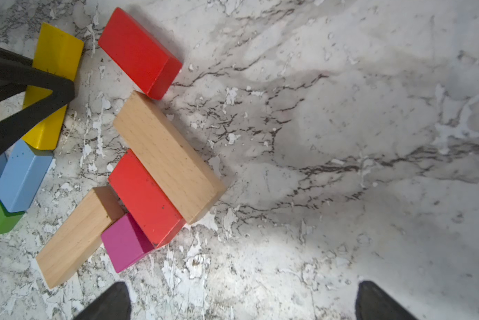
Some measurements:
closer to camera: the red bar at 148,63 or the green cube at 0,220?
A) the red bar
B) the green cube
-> A
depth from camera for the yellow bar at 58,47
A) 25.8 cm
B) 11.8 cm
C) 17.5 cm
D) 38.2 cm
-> C
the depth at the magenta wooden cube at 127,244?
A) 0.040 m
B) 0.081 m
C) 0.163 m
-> C
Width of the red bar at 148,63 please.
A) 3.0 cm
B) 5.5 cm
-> A
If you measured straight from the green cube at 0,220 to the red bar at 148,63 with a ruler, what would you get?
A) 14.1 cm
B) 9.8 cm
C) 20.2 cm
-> C
